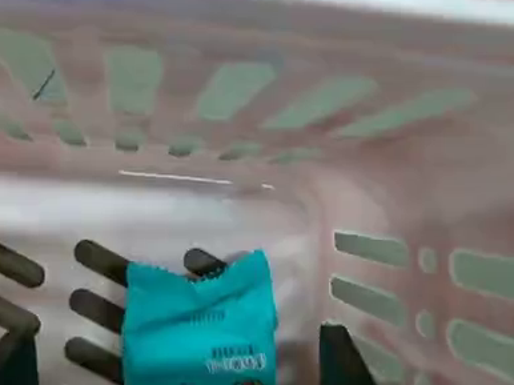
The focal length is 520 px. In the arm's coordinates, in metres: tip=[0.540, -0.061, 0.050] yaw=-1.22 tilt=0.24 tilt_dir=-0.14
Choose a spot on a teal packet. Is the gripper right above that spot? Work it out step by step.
Teal packet: at (200, 361)
Spot straight below the gripper: (180, 322)
Error right in the image ≈ 0.006 m
Error up in the image ≈ -0.012 m
Image right, in the arm's axes = (cos(yaw), sin(yaw)) = (cos(-1.22), sin(-1.22)) = (0.344, -0.939)
Image up, in the arm's axes = (-sin(yaw), cos(yaw)) = (0.939, 0.344)
Move = error right × image right + error up × image up = 0.006 × (0.344, -0.939) + (-0.012) × (0.939, 0.344) = (-0.009, -0.010) m
New position = tip + move = (0.540, -0.061) + (-0.009, -0.010) = (0.531, -0.071) m
Length of the move = √((-0.009)² + (-0.010)²) = 0.013 m
Lined up (within 0.02 m)? 0.013 < 0.02, so yes
